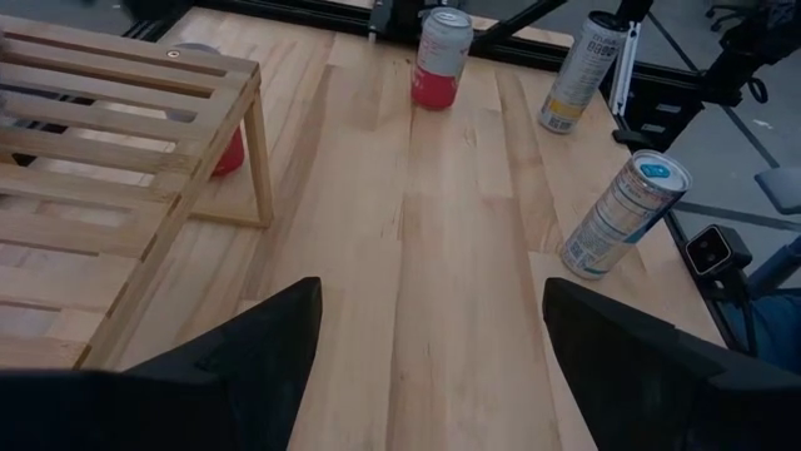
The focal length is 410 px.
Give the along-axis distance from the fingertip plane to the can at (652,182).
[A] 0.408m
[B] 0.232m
[B]
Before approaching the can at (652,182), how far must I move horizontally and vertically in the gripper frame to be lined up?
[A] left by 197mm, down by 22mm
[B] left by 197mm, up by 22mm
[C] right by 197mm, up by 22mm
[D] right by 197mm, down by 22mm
[D]
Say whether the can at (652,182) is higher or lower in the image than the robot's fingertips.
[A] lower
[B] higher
[B]
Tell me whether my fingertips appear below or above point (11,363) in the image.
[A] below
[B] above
[B]
